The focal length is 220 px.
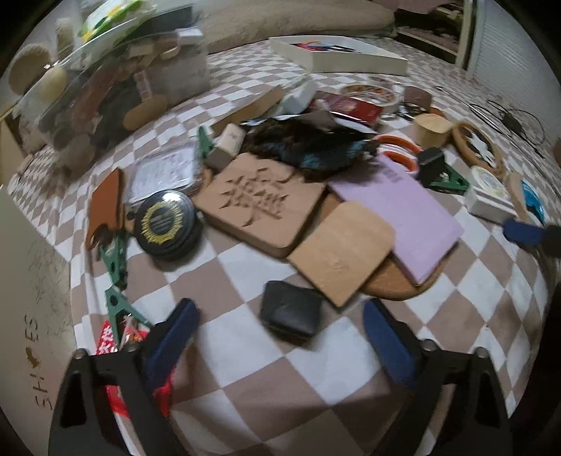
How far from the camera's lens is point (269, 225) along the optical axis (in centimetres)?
13.1

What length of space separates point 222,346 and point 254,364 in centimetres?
2.1

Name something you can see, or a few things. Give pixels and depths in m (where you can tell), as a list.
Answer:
- clear container [105,88]
- small black case [293,317]: 0.095 m
- checkered cloth [245,386]: 0.094 m
- carved wooden board [261,207]: 0.137 m
- tan square coaster [342,253]: 0.116 m
- lilac notebook [396,214]: 0.127 m

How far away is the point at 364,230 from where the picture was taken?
0.117m

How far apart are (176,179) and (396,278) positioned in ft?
0.585

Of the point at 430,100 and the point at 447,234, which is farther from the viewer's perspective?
the point at 430,100

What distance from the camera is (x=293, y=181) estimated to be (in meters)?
0.149

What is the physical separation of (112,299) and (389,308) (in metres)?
0.183

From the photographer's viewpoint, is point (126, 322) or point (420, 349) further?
point (126, 322)

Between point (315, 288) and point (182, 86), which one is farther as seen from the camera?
point (182, 86)

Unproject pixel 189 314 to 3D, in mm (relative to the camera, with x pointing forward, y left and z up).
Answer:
(102, 46, -38)

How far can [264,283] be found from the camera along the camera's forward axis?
0.126 m

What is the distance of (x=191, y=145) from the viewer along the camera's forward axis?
186 mm

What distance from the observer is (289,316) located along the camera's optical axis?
0.313 ft

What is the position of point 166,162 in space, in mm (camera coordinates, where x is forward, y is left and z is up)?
(177, 107, 75)

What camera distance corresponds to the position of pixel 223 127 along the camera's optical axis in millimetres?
195

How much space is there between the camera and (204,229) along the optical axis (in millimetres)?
151

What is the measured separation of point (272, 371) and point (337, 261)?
0.069m
